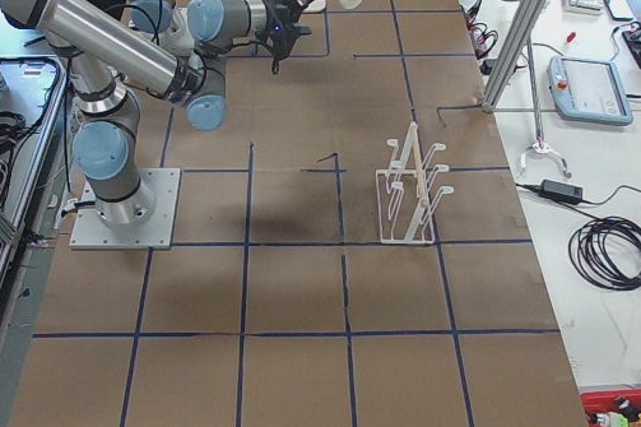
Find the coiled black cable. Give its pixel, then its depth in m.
(611, 253), 1.216 m
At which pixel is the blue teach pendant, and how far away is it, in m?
(584, 89), 1.513 m
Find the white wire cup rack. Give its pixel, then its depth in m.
(413, 213), 1.073 m
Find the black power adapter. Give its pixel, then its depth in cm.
(548, 186), 133.3 cm
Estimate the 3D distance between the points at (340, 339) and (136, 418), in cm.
46.2
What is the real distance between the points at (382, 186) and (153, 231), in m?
0.61
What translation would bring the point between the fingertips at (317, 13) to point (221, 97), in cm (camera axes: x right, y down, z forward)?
-20.1, 25.2, -15.9
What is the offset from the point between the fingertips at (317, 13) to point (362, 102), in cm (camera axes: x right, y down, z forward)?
15.3, 9.1, 33.0
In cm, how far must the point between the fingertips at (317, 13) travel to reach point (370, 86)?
41.2
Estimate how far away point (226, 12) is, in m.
0.91
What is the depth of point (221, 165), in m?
1.30
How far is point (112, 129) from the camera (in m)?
1.04
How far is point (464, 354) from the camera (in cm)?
102.9
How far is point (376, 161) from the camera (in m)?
1.31
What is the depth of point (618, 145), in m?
1.43
